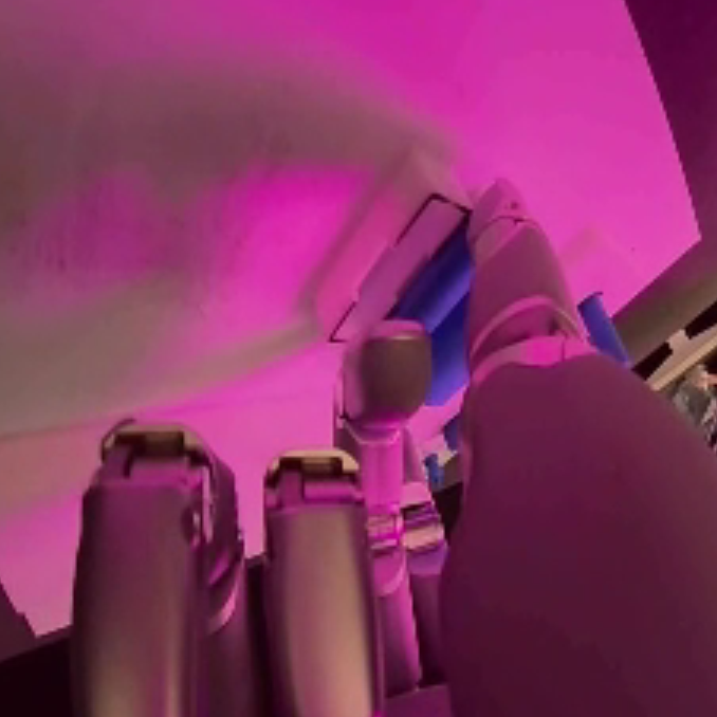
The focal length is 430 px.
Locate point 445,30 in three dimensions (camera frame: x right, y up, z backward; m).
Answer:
(0.016, 0.060, -0.087)

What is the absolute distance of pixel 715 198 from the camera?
0.214m

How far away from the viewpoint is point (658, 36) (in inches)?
4.01

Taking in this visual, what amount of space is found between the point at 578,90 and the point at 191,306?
126 mm

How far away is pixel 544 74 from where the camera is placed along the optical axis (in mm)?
105

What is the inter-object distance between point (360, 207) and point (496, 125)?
1.72 inches

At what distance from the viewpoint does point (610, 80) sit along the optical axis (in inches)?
4.42

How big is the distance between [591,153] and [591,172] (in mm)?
11

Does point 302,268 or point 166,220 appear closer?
point 166,220

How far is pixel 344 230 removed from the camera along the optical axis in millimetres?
127

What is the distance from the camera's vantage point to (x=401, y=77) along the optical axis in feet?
0.309

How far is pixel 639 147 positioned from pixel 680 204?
93 mm

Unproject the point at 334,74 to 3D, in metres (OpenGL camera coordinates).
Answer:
(-0.008, 0.049, -0.088)

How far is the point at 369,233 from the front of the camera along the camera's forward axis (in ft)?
0.427

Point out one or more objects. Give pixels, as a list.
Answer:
- block (445, 271)

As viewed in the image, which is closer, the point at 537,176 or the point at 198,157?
the point at 198,157

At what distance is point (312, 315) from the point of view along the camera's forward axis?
0.152 m

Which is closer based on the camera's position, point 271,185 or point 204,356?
point 271,185
